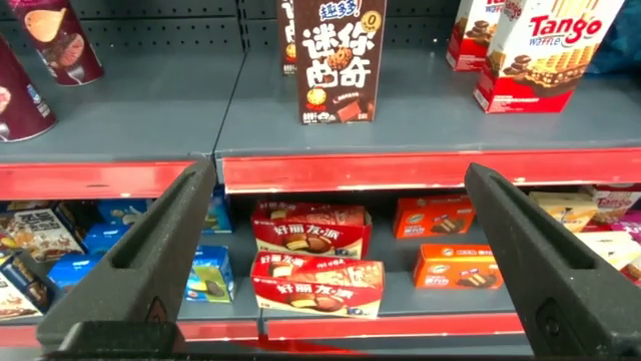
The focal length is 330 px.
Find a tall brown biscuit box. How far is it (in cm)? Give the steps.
Position in the image: (339, 26)
Opposite edges: (296, 62), (380, 62)
Apparent size = 380 - 296 = 84 px
True size ~ 9.0 cm
Depth = focal length * true size / apparent size = 330 * 9.0 / 84 = 35.4 cm
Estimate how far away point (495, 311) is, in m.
0.662
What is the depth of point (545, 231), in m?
0.085
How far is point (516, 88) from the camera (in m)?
0.416
